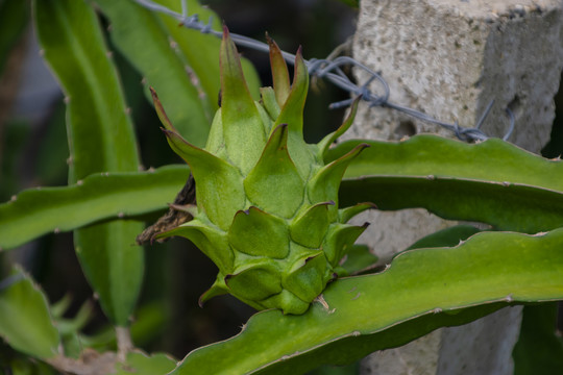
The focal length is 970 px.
Looking at this photo, what's the depth of the green dragon fruit seen at column 266, row 193?
416 millimetres.
Please estimate the real-world length of the pointed green scale seen at column 239, row 110, taking its longest visible dimension.
64 millimetres.
Tell me how far into the scene the pointed green scale seen at column 239, row 110 sits, measured from the camera.
428 millimetres.
